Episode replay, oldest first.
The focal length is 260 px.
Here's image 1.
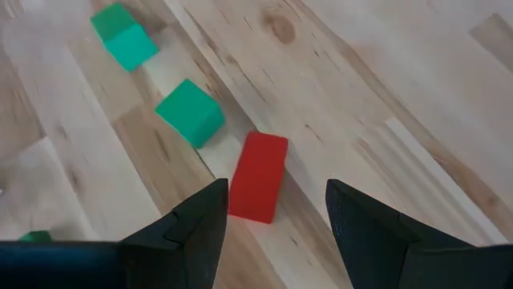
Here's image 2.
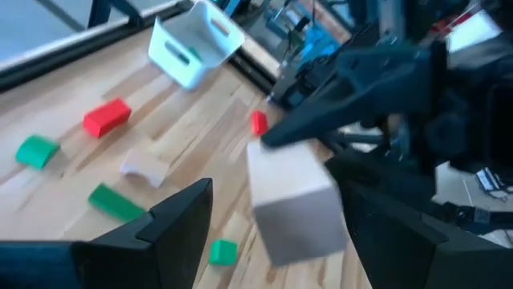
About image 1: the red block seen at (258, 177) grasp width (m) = 0.03
